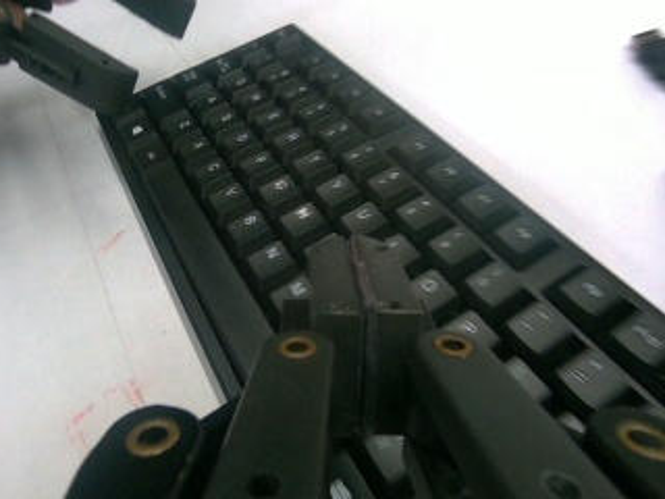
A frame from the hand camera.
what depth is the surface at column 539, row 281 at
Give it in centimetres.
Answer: Approximately 15.3 cm.
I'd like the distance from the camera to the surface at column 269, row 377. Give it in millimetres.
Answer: That's 63 mm.
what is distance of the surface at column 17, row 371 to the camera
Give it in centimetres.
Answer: I'd say 16.4 cm.
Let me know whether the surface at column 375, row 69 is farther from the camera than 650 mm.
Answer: no
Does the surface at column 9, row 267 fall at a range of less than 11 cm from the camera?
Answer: no
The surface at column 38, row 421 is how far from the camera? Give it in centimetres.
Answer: About 15.3 cm.
